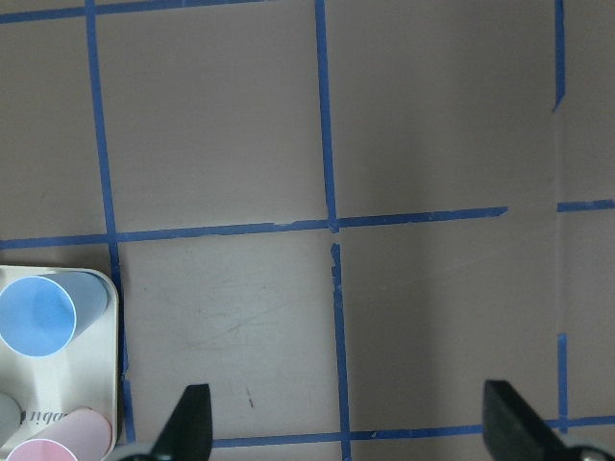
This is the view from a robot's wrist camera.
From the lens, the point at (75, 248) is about 18 inches away.
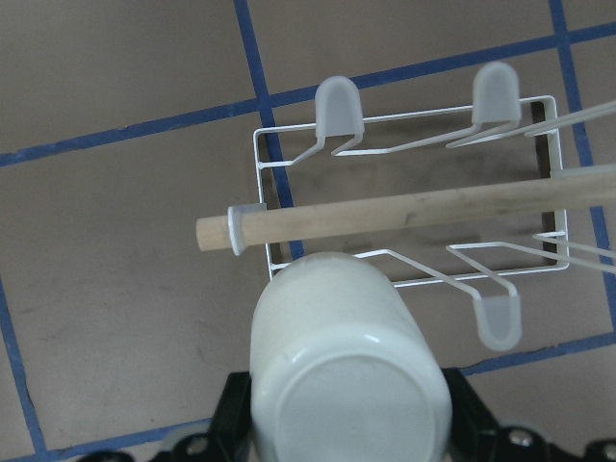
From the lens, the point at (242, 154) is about 14 inches away.
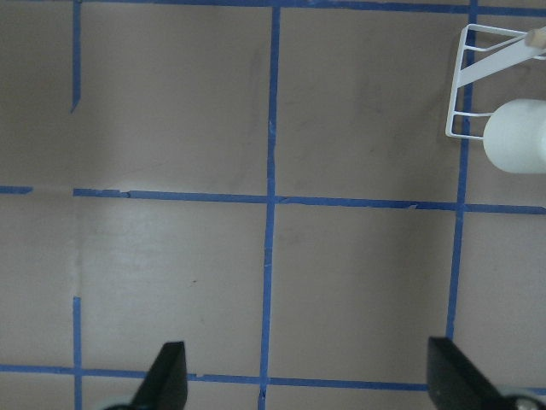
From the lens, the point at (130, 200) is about 20 inches away.
